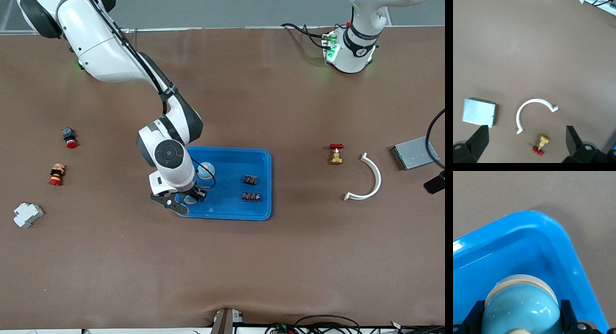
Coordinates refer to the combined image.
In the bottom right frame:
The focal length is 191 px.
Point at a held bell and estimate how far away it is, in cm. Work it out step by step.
Position in the image: (522, 309)
Edge pixels: (483, 315), (560, 315)
Span in pixels = 560 - 483 = 77 px
True span ~ 5.1 cm
Depth = focal length * true span / span in pixels = 191 * 5.1 / 77 = 12.7 cm
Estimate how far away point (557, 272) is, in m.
0.17
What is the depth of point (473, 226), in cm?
18.7
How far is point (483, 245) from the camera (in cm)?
15.5
